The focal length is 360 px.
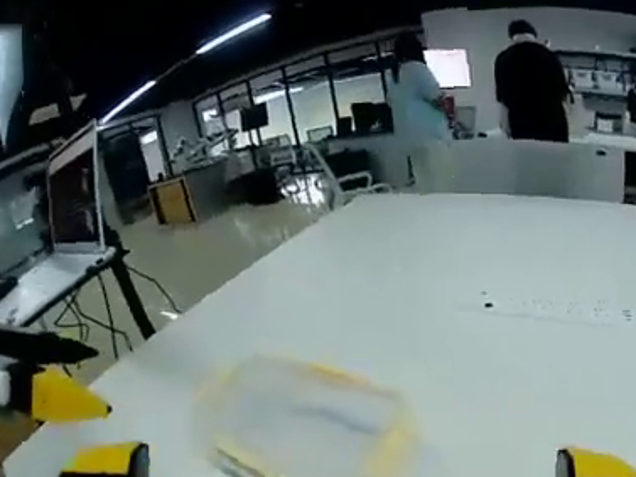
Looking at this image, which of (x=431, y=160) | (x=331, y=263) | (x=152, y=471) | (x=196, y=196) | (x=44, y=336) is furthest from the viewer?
(x=196, y=196)

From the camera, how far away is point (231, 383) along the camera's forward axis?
40.9 cm

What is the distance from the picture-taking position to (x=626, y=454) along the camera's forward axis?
17.5 centimetres

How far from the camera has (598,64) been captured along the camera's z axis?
2.855 m

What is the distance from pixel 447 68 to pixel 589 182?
2.062m

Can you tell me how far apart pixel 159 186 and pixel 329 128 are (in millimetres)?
2591

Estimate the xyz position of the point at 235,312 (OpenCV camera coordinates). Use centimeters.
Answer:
(-14.3, 12.5, 58.7)

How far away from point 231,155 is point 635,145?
4.766 meters

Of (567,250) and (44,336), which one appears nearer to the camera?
(44,336)

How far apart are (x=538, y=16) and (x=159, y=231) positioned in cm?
576.3

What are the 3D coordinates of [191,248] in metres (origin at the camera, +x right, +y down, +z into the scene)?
(-1.322, 0.084, 3.543)

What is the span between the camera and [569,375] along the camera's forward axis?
0.946 feet

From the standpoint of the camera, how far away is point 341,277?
2.084ft

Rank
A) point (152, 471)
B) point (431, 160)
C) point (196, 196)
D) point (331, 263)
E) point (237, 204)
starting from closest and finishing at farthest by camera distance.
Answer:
point (152, 471) < point (331, 263) < point (431, 160) < point (196, 196) < point (237, 204)

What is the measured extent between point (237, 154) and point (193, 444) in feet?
16.310

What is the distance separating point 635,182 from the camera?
188.7cm

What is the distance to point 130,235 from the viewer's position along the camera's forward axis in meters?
4.978

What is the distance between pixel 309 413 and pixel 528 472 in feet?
0.741

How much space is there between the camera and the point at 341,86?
15.899 ft

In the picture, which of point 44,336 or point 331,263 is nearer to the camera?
point 44,336

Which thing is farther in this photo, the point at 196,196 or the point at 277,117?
the point at 277,117

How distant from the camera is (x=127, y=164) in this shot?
516.8 centimetres

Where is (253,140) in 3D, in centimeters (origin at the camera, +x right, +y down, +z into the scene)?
(-92.5, -140.9, 490.2)
